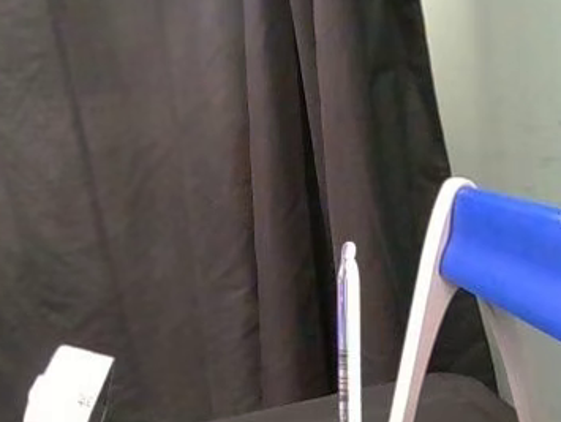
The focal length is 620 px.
[INFO] camera-nearest of the spot at pixel (384, 65) and the spot at pixel (157, 214): spot at pixel (384, 65)
[INFO] camera range to the spot at pixel (190, 351) (m): 1.226
[INFO] the spot at pixel (400, 86) vs the spot at pixel (27, 141) closest: spot at pixel (400, 86)
[INFO] camera range to the spot at pixel (166, 357) (m): 1.240
[INFO] measured depth of the spot at pixel (133, 35) (m): 1.157
[INFO] Distance (the spot at pixel (133, 35), the spot at pixel (400, 86)) (m): 0.506
